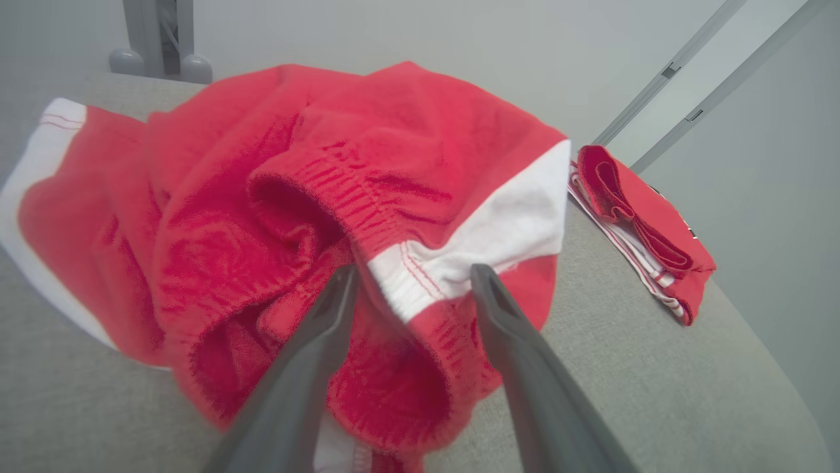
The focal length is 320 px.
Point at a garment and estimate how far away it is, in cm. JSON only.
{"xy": [637, 217], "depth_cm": 30.0}
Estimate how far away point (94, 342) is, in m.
0.103
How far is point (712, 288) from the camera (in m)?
0.363
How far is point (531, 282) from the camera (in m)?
0.122
